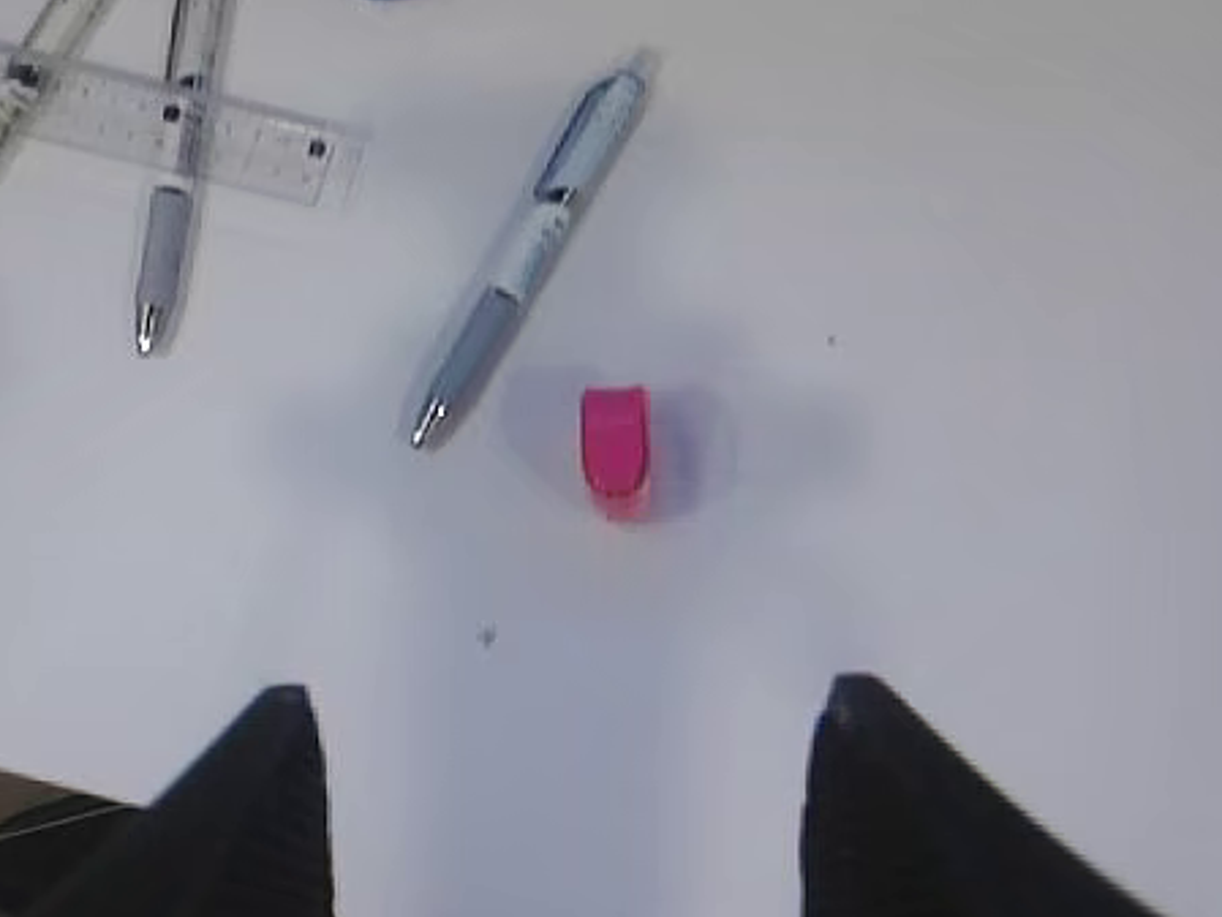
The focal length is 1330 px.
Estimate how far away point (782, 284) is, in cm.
41.3
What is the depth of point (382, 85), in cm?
44.1
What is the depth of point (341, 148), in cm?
43.6
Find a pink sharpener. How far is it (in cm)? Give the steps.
Pixel: (613, 414)
Endpoints: (615, 390), (615, 518)
Size in the image = 518 - 390 = 128 px
Actual size ~ 3.6 cm
Distance from the camera = focal length * actual size / size in the image = 1330 * 3.6 / 128 = 37.4 cm
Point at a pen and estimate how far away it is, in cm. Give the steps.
Pixel: (602, 121)
Endpoints: (421, 447), (635, 62)
Size in the image = sqrt((635 - 421)**2 + (447 - 62)**2) = 440 px
Actual size ~ 14.0 cm
Distance from the camera = focal length * actual size / size in the image = 1330 * 14.0 / 440 = 42.3 cm
